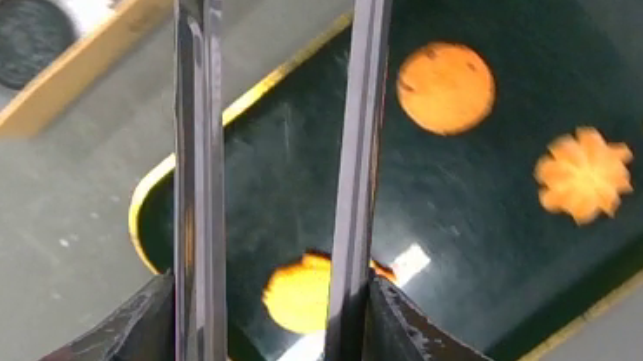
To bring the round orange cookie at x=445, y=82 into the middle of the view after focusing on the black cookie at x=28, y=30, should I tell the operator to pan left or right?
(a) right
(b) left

a

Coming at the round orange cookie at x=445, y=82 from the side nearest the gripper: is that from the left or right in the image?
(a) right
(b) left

b

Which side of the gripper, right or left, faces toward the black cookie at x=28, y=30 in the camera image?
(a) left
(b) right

a

